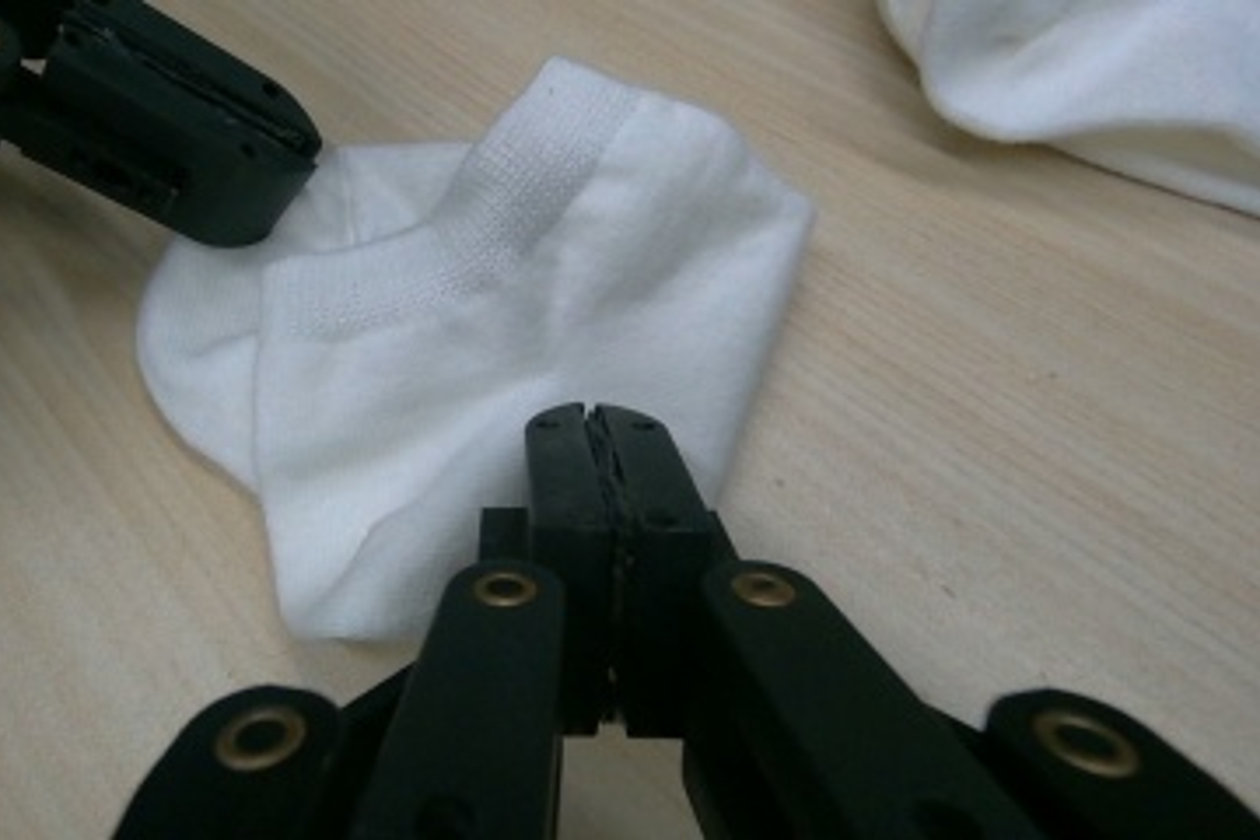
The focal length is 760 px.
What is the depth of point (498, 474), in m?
0.095
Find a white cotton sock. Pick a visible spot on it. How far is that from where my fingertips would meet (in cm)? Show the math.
Where the fingertips would meet: at (583, 463), depth ≈ 11.2 cm
White cotton sock: at (516, 274), depth ≈ 11.2 cm
Forward = object depth - fingertip depth = 11.2 - 11.2 = 0.0 cm
Right of the fingertips ≈ -1.0 cm
Down from the fingertips ≈ -2.8 cm
Total distance = √(forward² + right² + down²) = √(0.0² + (-1.0)² + (-2.8)²) = 3.0 cm
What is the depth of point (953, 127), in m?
0.144
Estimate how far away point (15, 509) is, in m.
0.126
